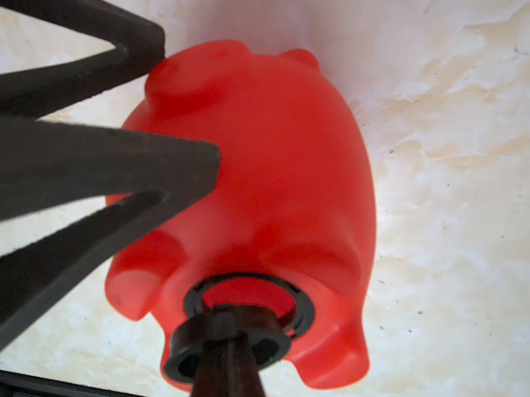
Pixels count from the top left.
Reaching the black plug at x=186, y=346 means the fingers travel 1.1 cm left, 1.0 cm up and 0.6 cm back.
